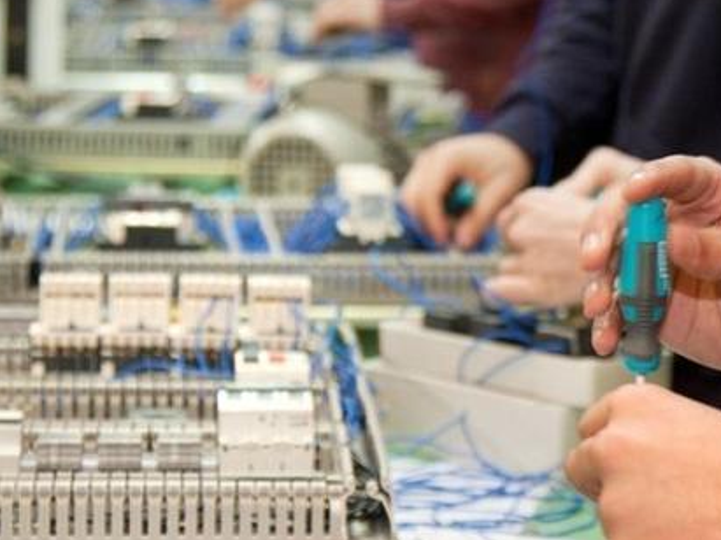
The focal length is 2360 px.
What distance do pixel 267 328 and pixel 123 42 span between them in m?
2.53

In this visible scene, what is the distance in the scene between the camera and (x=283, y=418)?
1.79 metres

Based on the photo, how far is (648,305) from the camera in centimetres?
132

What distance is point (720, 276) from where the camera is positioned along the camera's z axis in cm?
134

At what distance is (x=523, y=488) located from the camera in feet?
6.78

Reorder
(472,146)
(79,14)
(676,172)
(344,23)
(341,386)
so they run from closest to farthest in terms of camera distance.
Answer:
(676,172)
(341,386)
(472,146)
(344,23)
(79,14)

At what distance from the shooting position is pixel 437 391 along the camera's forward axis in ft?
7.21

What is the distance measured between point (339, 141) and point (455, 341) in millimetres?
1119

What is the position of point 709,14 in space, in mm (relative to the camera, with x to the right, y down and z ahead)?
(346, -254, 2320)

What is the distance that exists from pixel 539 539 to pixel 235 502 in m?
0.31

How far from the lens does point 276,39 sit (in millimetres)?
4659

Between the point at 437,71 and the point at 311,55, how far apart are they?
1.91 ft

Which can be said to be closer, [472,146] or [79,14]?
[472,146]

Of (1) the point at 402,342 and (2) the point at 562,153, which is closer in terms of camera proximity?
(1) the point at 402,342

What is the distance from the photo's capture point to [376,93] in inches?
159

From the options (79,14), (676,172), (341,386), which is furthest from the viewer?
(79,14)

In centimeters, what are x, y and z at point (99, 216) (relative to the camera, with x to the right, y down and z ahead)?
(-30, -6, 280)

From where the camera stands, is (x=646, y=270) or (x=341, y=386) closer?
(x=646, y=270)

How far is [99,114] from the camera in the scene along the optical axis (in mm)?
3717

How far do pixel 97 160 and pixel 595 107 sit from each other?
1.01m

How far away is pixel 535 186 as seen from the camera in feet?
8.86

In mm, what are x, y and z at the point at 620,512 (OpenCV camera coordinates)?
(125, 117, 1128)

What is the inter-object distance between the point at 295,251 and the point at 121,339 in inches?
24.3
